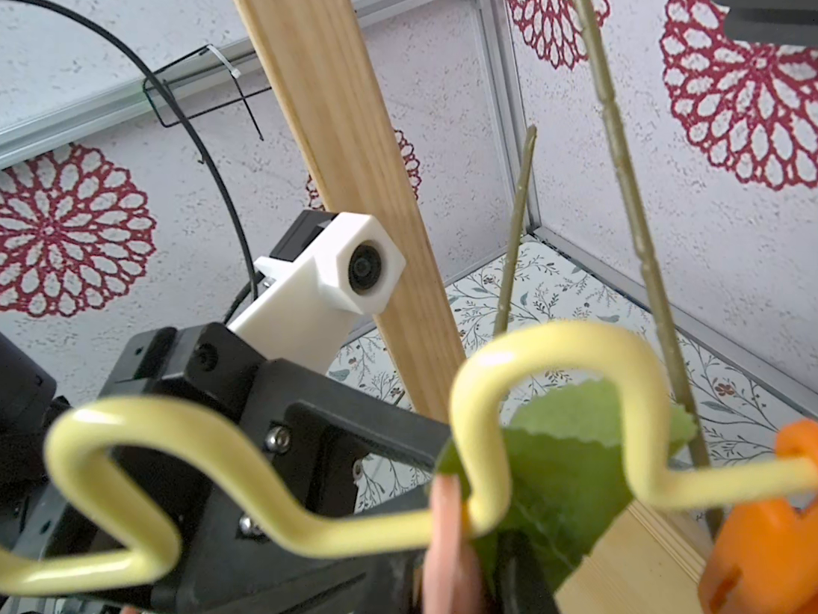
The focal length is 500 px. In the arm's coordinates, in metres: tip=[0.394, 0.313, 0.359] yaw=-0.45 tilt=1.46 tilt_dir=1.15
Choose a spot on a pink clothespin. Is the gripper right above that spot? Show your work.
Pink clothespin: pixel (440, 605)
Where the gripper would land: (457, 565)
Gap right in the picture ≈ 0.000 m
Gap up in the picture ≈ -0.012 m
Picture right, in the arm's axes = (cos(yaw), sin(yaw)) = (cos(-0.45), sin(-0.45)) = (0.900, -0.435)
Picture up, in the arm's axes = (-sin(yaw), cos(yaw)) = (0.435, 0.900)
Move = gap right × picture right + gap up × picture up = 0.000 × (0.900, -0.435) + (-0.012) × (0.435, 0.900) = (-0.005, -0.011) m
New position = tip + move = (0.394, 0.313) + (-0.005, -0.011) = (0.389, 0.302) m
Length of the move = √((-0.005)² + (-0.011)²) = 0.012 m
Lined up (within 0.02 m)? 0.012 < 0.02, so yes
